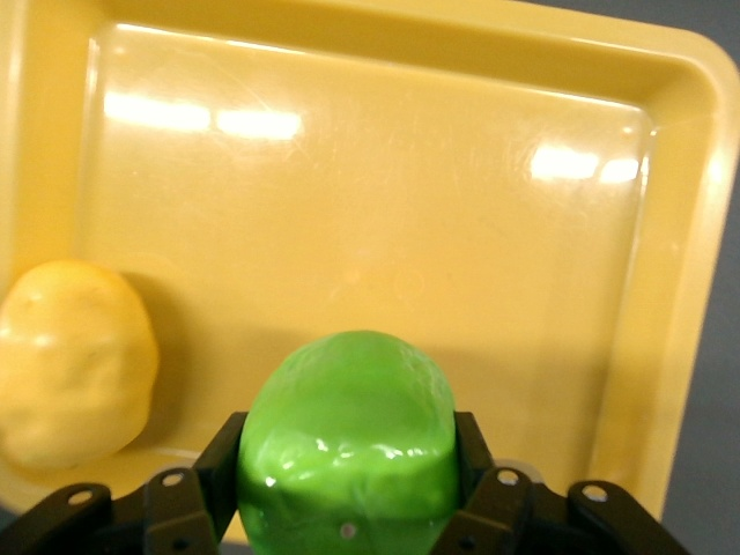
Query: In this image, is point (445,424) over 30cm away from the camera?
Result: no
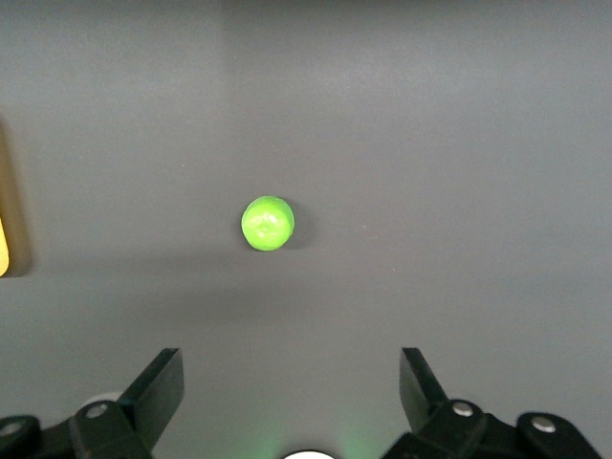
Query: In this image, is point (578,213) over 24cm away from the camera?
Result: yes
